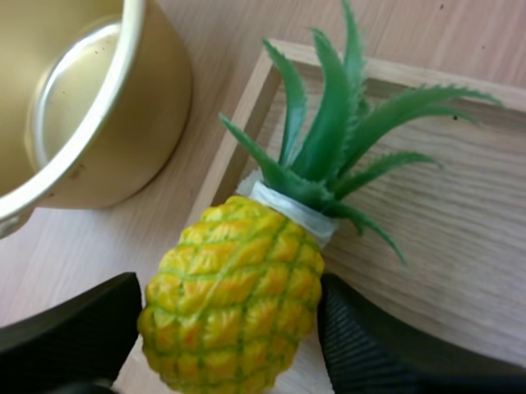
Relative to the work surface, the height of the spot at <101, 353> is 0.075m.
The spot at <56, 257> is 0.000m above the work surface.
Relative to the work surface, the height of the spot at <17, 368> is 0.103m.
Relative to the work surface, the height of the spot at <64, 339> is 0.092m.
